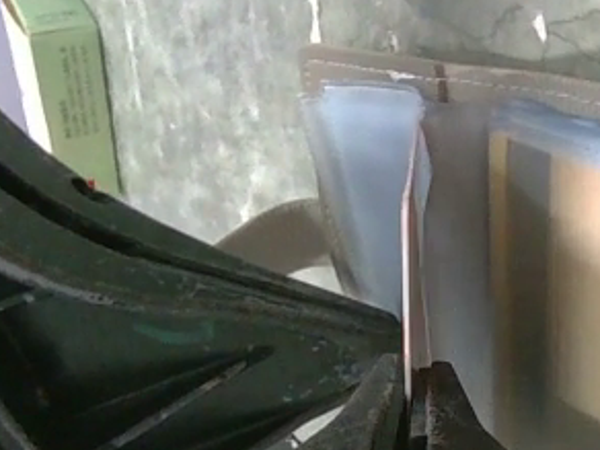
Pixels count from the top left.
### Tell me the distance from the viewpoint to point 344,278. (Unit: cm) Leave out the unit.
21.8

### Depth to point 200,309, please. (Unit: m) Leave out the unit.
0.166

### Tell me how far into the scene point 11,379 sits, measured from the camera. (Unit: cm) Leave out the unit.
16.2

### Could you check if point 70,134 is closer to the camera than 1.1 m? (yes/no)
Yes

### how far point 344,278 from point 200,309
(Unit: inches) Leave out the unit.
2.4

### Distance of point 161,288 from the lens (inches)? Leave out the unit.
6.5

